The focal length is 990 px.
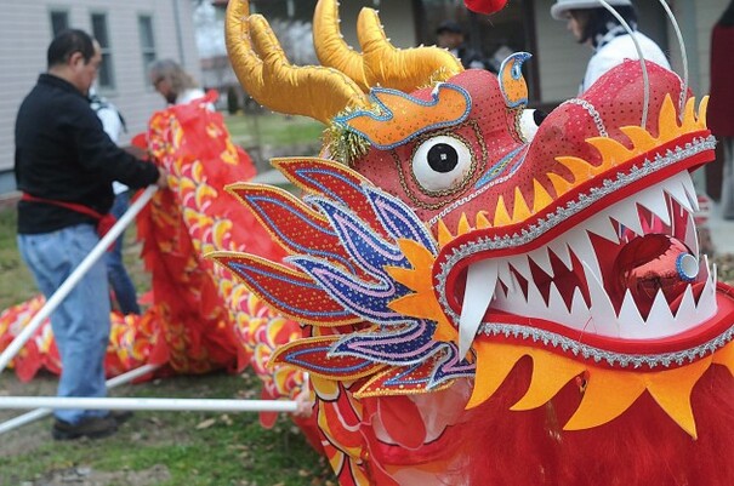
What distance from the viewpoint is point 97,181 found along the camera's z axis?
4328mm

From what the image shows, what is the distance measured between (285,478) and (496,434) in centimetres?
196

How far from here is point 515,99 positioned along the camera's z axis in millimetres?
2248

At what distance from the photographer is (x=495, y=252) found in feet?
6.29

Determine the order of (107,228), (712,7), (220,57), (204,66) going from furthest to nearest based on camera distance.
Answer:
1. (204,66)
2. (220,57)
3. (712,7)
4. (107,228)

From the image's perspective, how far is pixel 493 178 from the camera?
207cm

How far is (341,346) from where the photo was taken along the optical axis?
91.0 inches

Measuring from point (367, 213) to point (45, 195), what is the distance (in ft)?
7.99

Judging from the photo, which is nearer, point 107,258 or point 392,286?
point 392,286

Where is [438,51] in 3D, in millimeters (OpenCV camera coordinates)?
(180, -481, 2473)

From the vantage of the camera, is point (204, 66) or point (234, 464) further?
point (204, 66)

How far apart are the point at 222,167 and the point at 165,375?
1492 mm

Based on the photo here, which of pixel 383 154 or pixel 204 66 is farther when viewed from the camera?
pixel 204 66

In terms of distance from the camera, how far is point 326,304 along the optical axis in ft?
7.63

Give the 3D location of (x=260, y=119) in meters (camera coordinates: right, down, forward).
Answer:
(-1.35, -1.57, 12.50)

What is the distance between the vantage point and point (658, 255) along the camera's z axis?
1.97 meters

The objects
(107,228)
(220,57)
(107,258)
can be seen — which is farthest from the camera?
(220,57)

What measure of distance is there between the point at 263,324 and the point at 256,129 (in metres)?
9.06

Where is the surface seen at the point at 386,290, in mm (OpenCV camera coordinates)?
(43, 105, 2191)

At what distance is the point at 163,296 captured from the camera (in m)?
4.76

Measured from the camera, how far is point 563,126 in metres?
1.82

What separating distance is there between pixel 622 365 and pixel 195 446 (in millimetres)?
2818

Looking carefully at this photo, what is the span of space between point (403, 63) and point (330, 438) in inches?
39.1
